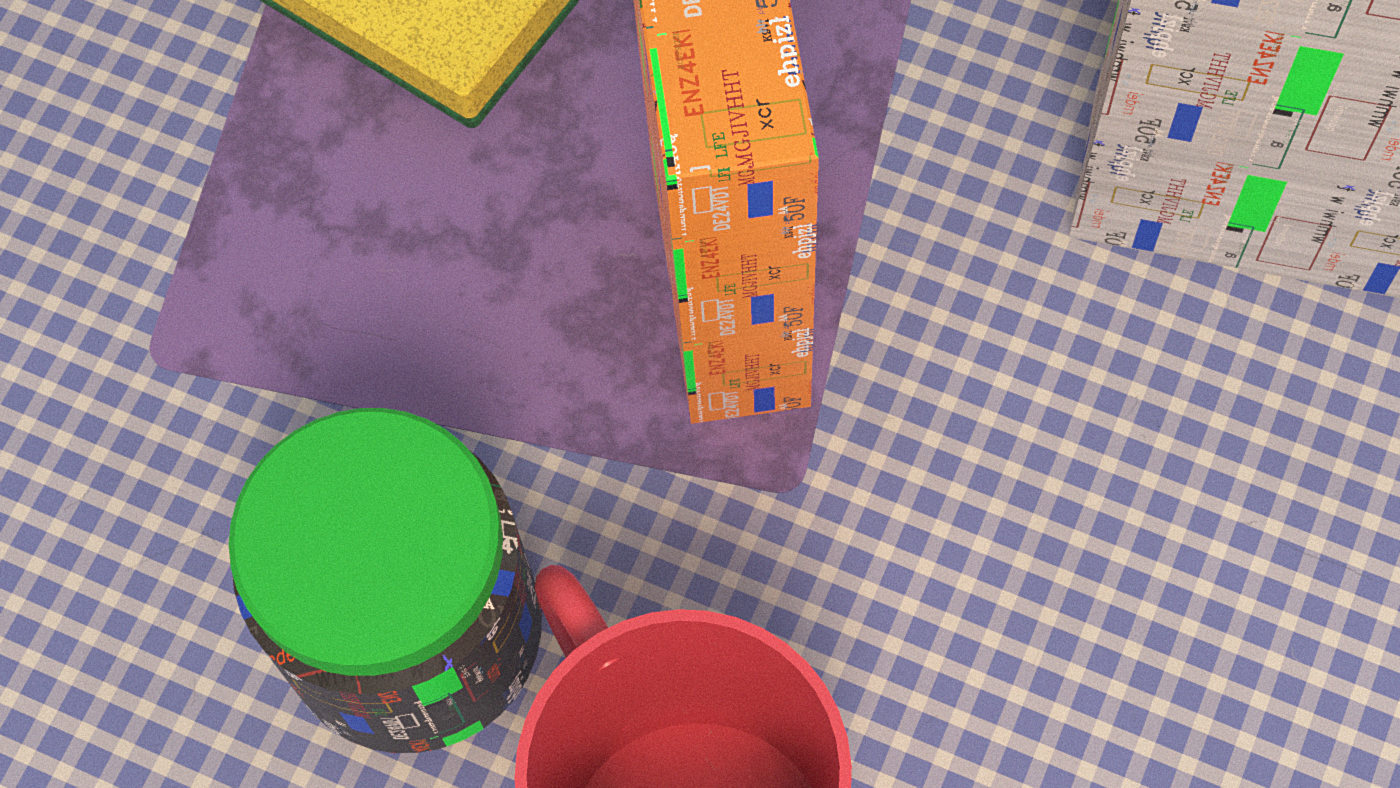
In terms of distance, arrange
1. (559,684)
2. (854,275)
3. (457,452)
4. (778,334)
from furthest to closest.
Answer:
(854,275)
(778,334)
(457,452)
(559,684)

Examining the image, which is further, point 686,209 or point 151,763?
point 151,763

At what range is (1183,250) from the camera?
74.0 cm

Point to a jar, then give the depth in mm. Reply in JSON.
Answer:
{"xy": [386, 579], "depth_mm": 613}

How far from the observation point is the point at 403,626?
23.93 inches

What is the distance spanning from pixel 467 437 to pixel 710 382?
3.37 inches

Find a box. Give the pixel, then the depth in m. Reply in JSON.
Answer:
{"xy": [734, 198], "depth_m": 0.588}

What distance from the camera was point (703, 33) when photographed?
0.588 m

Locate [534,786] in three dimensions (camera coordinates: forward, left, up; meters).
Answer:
(0.593, 0.043, -0.102)

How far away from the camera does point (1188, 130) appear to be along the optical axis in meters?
0.671

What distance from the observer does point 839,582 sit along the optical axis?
709 mm

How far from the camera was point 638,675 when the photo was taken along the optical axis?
2.061ft

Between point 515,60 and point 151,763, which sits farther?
point 515,60

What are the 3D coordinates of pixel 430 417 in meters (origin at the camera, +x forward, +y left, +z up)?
(0.733, 0.086, -0.008)

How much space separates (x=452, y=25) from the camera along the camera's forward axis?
29.85 inches

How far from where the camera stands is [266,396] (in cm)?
73.8

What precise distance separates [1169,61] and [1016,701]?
0.197 meters

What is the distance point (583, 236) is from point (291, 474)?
167mm

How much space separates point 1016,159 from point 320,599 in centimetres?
28.8
